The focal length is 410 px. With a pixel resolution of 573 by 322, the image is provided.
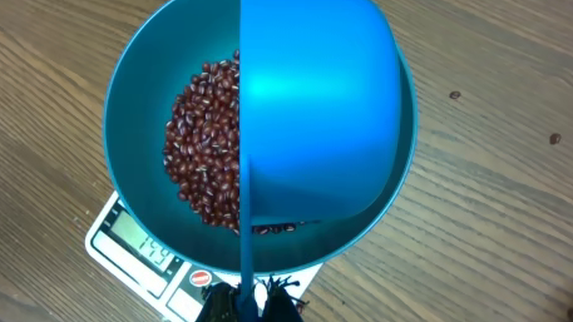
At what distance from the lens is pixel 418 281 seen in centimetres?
29.6

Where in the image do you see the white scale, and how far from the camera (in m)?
[129, 241], 0.293 m

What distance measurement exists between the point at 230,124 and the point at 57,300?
0.20m

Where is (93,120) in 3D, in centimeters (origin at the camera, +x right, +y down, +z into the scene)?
(-16.0, -3.3, 32.6)

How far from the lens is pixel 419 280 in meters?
0.30

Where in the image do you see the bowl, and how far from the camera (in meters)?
[133, 98], 0.240 meters

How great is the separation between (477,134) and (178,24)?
0.23m

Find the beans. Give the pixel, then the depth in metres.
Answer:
(199, 152), 0.260 metres

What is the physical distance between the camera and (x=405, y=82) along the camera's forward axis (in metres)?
0.21

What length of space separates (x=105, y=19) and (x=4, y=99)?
0.11m

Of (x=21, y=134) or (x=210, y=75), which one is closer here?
(x=210, y=75)

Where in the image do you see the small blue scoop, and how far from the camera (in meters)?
(321, 98), 0.096 meters

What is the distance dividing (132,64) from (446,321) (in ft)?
0.88

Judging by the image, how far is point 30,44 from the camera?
13.41 inches

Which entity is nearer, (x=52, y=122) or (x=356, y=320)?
(x=356, y=320)

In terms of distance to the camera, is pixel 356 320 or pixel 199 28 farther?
pixel 356 320

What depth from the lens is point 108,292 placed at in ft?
0.99

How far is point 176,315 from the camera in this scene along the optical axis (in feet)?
0.93

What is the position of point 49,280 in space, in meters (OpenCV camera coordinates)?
(-0.185, 0.093, 0.305)

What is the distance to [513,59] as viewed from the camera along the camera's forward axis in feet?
1.06

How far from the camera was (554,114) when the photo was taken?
1.028 feet
